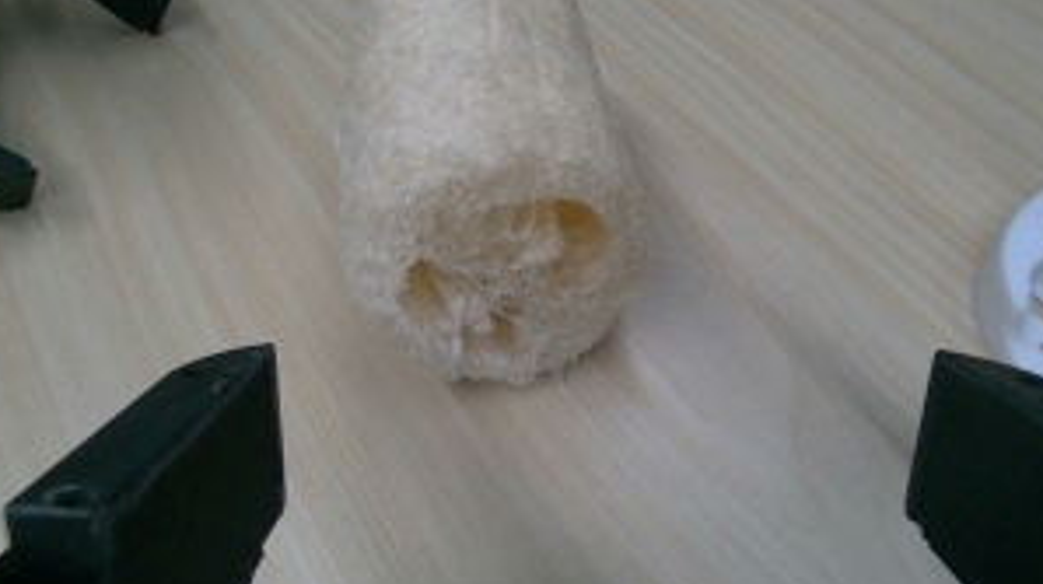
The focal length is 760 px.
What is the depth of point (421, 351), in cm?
16.3
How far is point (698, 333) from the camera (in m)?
0.18
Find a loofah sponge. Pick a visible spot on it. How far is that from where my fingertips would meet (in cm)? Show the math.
Where the fingertips would meet: at (580, 369), depth: about 11.2 cm
Loofah sponge: at (491, 215), depth: about 14.4 cm
Forward = object depth - fingertip depth = 14.4 - 11.2 = 3.2 cm
Right of the fingertips: about -1.4 cm
Down from the fingertips: about -2.7 cm
Total distance = sqrt(forward^2 + right^2 + down^2) = sqrt(3.2^2 + (-1.4)^2 + (-2.7)^2) = 4.4 cm
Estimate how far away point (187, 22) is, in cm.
26.9
